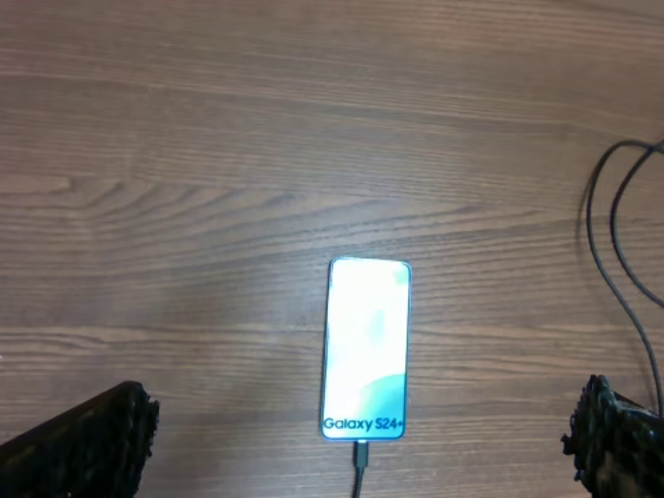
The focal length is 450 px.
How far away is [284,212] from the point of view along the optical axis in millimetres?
417

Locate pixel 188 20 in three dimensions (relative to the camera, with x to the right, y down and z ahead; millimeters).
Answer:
(-133, -215, 431)

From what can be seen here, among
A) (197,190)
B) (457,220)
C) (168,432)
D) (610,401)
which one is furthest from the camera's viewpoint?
(457,220)

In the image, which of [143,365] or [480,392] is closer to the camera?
[143,365]

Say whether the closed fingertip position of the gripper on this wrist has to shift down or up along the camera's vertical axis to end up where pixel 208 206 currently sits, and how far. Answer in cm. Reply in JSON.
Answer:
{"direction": "up", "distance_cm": 7.1}

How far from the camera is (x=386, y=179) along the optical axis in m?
0.44

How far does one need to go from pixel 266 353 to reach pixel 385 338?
0.11 metres

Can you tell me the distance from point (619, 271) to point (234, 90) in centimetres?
43.9

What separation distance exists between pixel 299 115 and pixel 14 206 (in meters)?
0.25

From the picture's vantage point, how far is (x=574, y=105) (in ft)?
1.59

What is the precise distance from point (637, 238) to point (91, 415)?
0.55m

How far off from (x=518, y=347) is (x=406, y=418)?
0.13 m

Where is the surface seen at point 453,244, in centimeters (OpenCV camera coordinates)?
(12.0, -0.5, 43.7)

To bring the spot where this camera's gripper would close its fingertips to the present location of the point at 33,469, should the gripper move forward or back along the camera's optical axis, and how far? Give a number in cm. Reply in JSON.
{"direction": "back", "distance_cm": 2.7}

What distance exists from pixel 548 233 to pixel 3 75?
0.52 m

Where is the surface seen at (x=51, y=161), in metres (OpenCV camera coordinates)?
(-0.234, -0.074, 0.395)

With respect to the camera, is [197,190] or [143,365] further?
[197,190]

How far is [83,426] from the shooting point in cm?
7.9

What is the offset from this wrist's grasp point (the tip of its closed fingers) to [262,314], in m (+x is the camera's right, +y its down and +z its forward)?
(-0.068, 0.024, 0.306)

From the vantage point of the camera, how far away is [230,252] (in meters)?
0.41

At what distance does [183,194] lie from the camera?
1.334ft

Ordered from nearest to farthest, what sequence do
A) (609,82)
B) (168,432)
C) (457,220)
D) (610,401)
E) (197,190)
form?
(610,401) → (168,432) → (197,190) → (457,220) → (609,82)

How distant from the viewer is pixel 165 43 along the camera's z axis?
0.42m

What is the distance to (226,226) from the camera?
408 millimetres

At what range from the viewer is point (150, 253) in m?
0.40

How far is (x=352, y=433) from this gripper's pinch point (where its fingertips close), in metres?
0.32

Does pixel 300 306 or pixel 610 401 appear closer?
pixel 610 401
